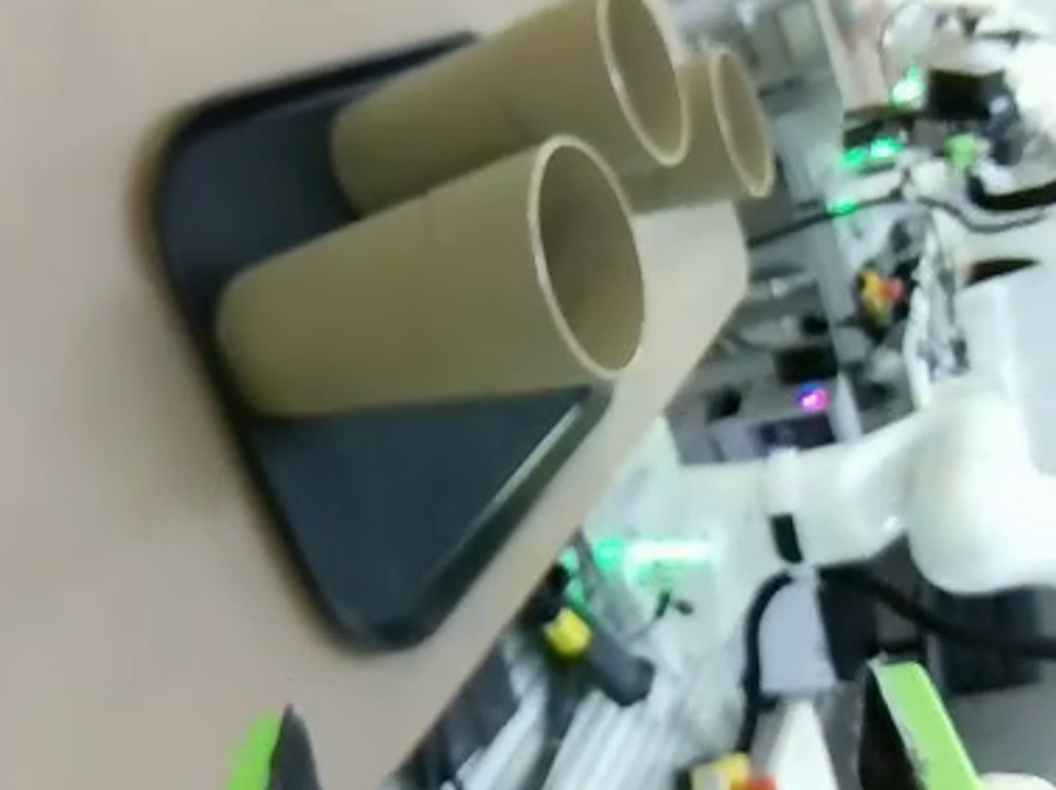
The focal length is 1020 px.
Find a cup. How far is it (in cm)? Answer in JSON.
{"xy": [497, 281], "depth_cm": 32.1}
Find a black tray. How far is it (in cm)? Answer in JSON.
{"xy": [399, 505], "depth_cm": 48.5}
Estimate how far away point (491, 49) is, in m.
0.435
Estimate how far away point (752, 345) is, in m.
2.826
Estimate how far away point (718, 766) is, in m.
1.008
